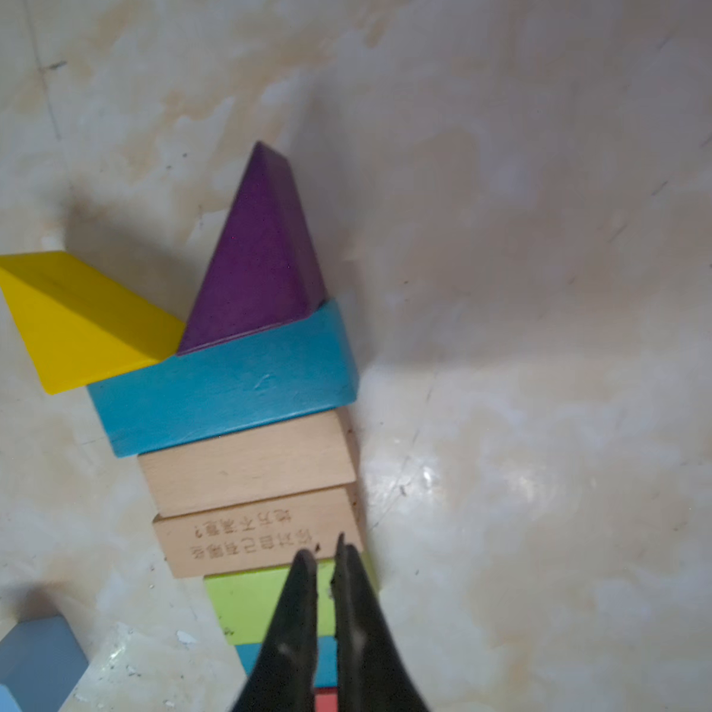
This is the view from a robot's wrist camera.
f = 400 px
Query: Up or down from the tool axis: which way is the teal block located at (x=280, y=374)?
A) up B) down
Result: A) up
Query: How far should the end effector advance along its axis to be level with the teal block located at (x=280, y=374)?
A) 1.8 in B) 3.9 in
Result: A) 1.8 in
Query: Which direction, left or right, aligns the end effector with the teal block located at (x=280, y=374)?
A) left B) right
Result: A) left
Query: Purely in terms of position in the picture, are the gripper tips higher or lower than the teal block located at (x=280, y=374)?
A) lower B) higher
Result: A) lower
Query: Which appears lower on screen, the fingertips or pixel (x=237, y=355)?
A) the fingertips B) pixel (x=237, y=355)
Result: A) the fingertips
